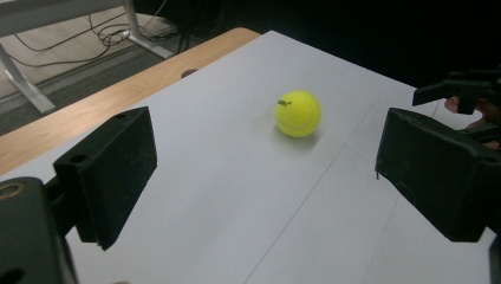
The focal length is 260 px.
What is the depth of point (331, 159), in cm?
36.4
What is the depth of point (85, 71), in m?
1.617
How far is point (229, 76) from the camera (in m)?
0.486
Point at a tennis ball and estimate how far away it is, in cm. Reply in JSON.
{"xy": [298, 109], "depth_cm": 34.4}
